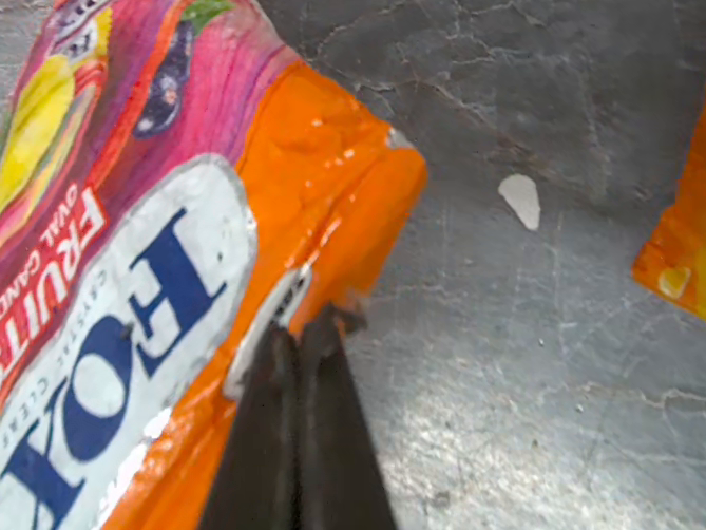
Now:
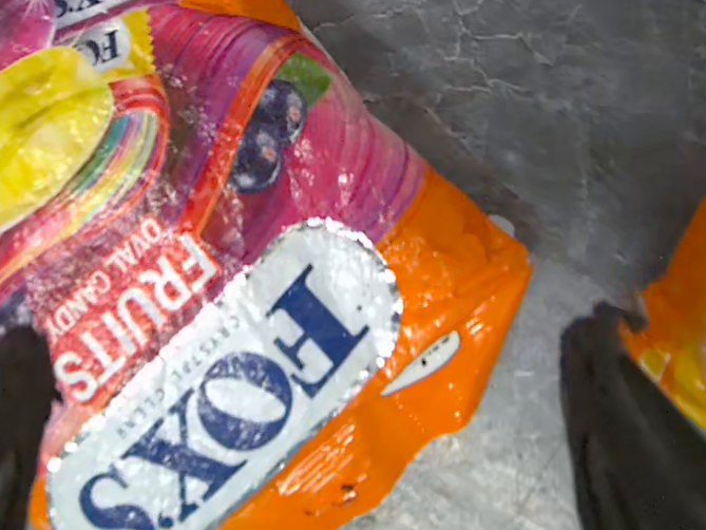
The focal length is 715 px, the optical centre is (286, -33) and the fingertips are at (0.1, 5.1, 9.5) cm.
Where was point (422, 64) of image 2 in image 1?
[428, 47]
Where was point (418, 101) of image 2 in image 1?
[429, 82]
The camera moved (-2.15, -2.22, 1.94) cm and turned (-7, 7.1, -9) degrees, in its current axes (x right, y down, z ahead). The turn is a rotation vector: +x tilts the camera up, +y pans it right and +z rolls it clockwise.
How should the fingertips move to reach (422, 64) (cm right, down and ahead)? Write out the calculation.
Same point in image 1: (428, 47)
Lens distortion: small
Corrected for the turn = (428, 47) rotated by (7, -7.1, 9) degrees = (330, -27)
Parallax in x = 330 - 422 = -92 px
Pixels from centre = 330 - 286 = 44 px
Depth = (focal length × move right - pixels from centre × move ahead) / parallax = (715 × (-2.15) - 44 × 1.94) / (-92) = (-1537.25 - 85.36) / (-92) = -1622.61 / (-92) = 17.6 cm
Right of the camera = (x - centre x) × depth / focal length = (422 - 286) × 17.6 / 715 = 3.3 cm
Down from the camera = (y - centre y) × depth / focal length = (64 - (-33)) × 17.6 / 715 = 2.4 cm
From the fingertips = (right, down, depth) - fingertips = (3.3, 2.4, 17.6) - (0.1, 5.1, 9.5) = (3.2, -2.7, 8.1) cm
Would closing now pinch that exact spot? no
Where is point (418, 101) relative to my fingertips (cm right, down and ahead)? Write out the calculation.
Same point in image 1: (429, 82)
Lens distortion: small
Corrected for the turn = (429, 82) rotated by (7, -7.1, 9) degrees = (325, 6)
Parallax in y = 6 - 101 = -95 px
Pixels from centre = 6 - (-33) = 39 px
Depth = (focal length × move down - pixels from centre × move ahead) / parallax = (715 × (-2.22) - 39 × 1.94) / (-95) = (-1587.3 - 75.66) / (-95) = -1662.96 / (-95) = 17.5 cm
Right of the camera ≈ 3.3 cm
Down from the camera ≈ 3.1 cm
From the fingertips = (right, down, depth) - fingertips = (3.3, 3.1, 17.5) - (0.1, 5.1, 9.5) = (3.2, -2.0, 8.0) cm
Would closing now pinch that exact spot? no
